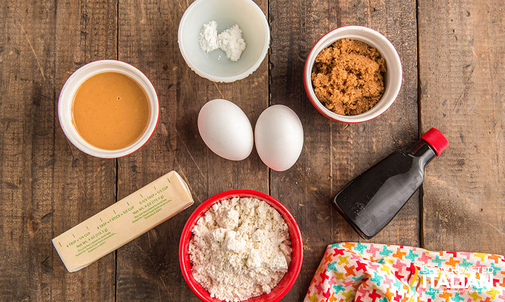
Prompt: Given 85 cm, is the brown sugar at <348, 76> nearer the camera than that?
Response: Yep.

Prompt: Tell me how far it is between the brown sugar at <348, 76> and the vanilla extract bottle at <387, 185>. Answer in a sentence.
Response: The 3D distance between the brown sugar at <348, 76> and the vanilla extract bottle at <387, 185> comes to 10.1 cm.

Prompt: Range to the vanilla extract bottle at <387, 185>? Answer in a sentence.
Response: The picture puts the vanilla extract bottle at <387, 185> at a depth of 40.0 cm.

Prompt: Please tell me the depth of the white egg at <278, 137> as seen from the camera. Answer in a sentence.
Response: From the viewpoint of this photo, the white egg at <278, 137> is 37.1 cm away.

